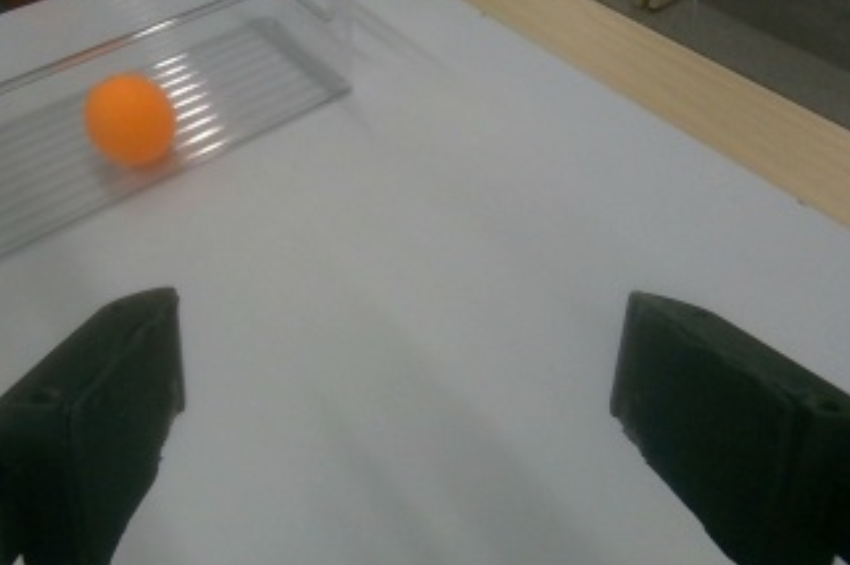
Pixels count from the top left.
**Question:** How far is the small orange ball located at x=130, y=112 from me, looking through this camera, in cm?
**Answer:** 25.6 centimetres

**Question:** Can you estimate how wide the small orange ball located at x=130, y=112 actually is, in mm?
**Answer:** 39 millimetres

